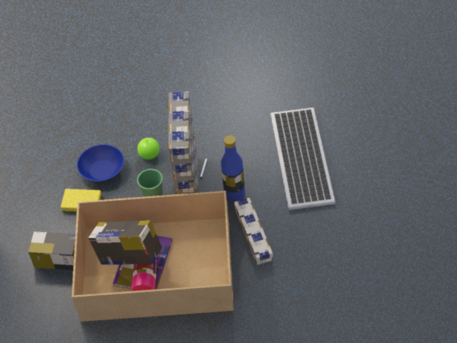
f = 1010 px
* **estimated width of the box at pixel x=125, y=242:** 0.11 m
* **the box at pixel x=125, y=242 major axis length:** 0.18 m
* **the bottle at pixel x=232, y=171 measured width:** 0.06 m
